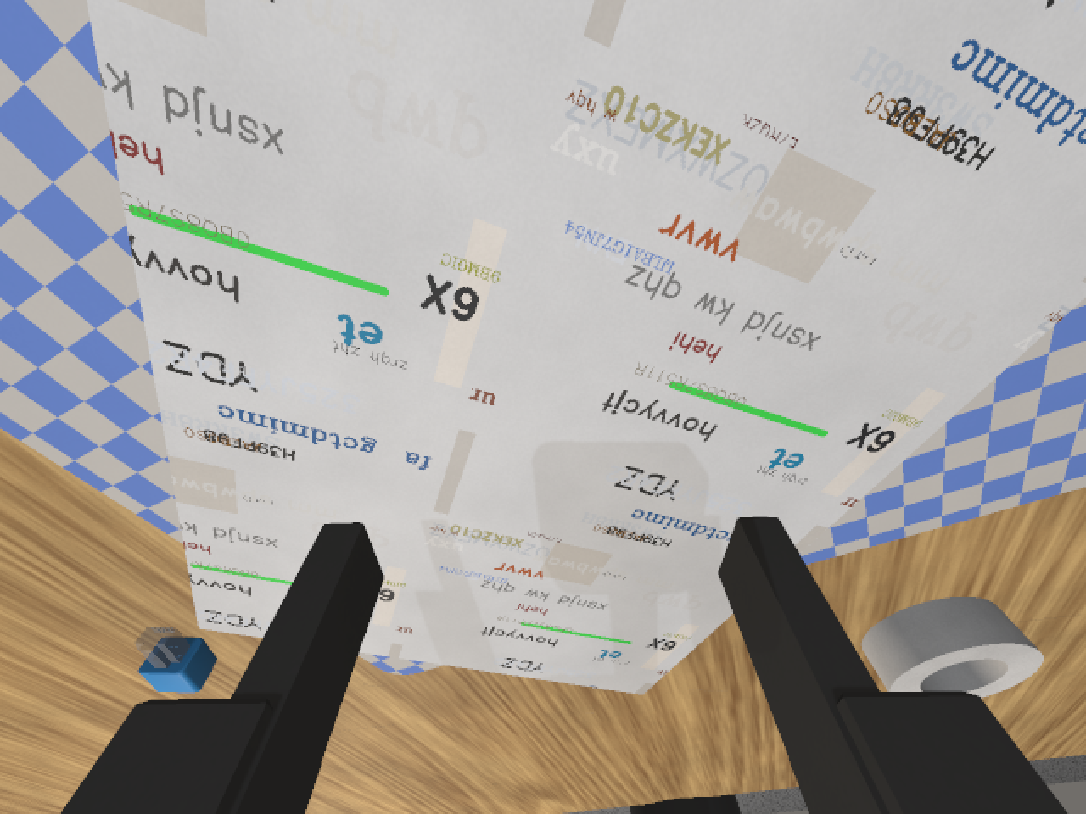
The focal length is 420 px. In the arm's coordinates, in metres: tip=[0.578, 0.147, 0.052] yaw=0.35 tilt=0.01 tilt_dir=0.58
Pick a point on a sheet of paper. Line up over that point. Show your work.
Sheet of paper: pixel (574, 287)
Going straight down, the gripper lands at: (546, 439)
Offset right in the picture ≈ 0.008 m
Offset up in the picture ≈ 0.044 m
Picture right, in the arm's axes = (cos(yaw), sin(yaw)) = (cos(0.35), sin(0.35)) = (0.939, 0.343)
Picture up, in the arm's axes = (-sin(yaw), cos(yaw)) = (-0.343, 0.939)
Move = offset right * picture right + offset up * picture up = 0.008 * (0.939, 0.343) + 0.044 * (-0.343, 0.939) = (-0.008, 0.044) m
Target = tip + move = (0.578, 0.147) + (-0.008, 0.044) = (0.570, 0.191) m
Length of the move = sqrt((-0.008)^2 + 0.044^2) = 0.045 m
Lined up before the move (within 0.02 m)? 0.045 >= 0.02, so no
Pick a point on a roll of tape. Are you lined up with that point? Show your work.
Roll of tape: pixel (949, 641)
Going straight down, the gripper lands at: (546, 439)
Offset right in the picture ≈ 0.156 m
Offset up in the picture ≈ -0.094 m
Picture right, in the arm's axes = (cos(yaw), sin(yaw)) = (cos(0.35), sin(0.35)) = (0.939, 0.343)
Picture up, in the arm's axes = (-sin(yaw), cos(yaw)) = (-0.343, 0.939)
Move = offset right * picture right + offset up * picture up = 0.156 * (0.939, 0.343) + (-0.094) * (-0.343, 0.939) = (0.179, -0.035) m
Target = tip + move = (0.578, 0.147) + (0.179, -0.035) = (0.757, 0.112) m
Length of the move = sqrt(0.179^2 + (-0.035)^2) = 0.182 m
Lined up (within 0.02 m)? 0.182 >= 0.02, so no
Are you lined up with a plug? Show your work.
Plug: pixel (173, 660)
Going straight down, the gripper lands at: (546, 439)
Offset right in the picture ≈ -0.154 m
Offset up in the picture ≈ -0.104 m
Picture right, in the arm's axes = (cos(yaw), sin(yaw)) = (cos(0.35), sin(0.35)) = (0.939, 0.343)
Picture up, in the arm's axes = (-sin(yaw), cos(yaw)) = (-0.343, 0.939)
Move = offset right * picture right + offset up * picture up = -0.154 * (0.939, 0.343) + (-0.104) * (-0.343, 0.939) = (-0.109, -0.150) m
Target = tip + move = (0.578, 0.147) + (-0.109, -0.150) = (0.469, -0.003) m
Length of the move = sqrt((-0.109)^2 + (-0.150)^2) = 0.185 m
Lined up (within 0.02 m)? 0.185 >= 0.02, so no
